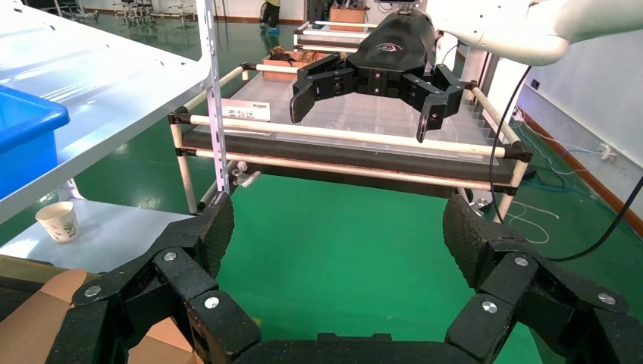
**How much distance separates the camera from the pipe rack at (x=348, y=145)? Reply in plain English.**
106.7 centimeters.

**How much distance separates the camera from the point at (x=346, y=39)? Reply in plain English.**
240.5 centimeters.

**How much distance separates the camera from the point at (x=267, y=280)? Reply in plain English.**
57.2 centimeters.

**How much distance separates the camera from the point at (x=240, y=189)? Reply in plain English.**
79.5 centimeters.

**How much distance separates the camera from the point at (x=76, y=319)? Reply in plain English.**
8.3 centimeters.

